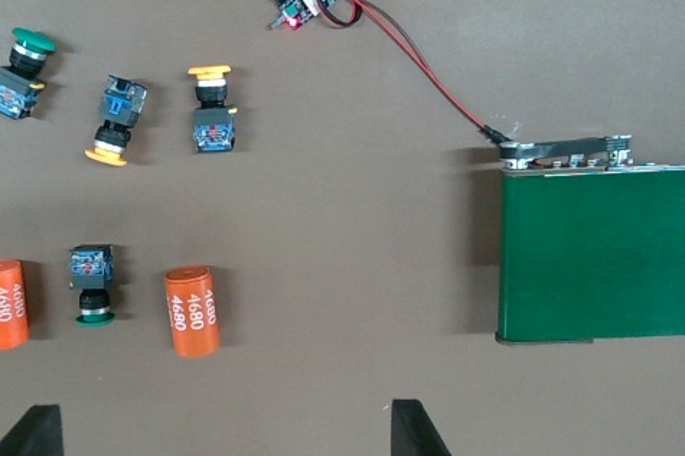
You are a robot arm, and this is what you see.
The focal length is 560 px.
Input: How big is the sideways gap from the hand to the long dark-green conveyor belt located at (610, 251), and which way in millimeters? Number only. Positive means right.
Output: 306
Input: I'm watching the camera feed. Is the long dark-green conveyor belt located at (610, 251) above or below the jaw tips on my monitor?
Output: above
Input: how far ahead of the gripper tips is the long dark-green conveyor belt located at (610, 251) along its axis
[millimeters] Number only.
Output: 313
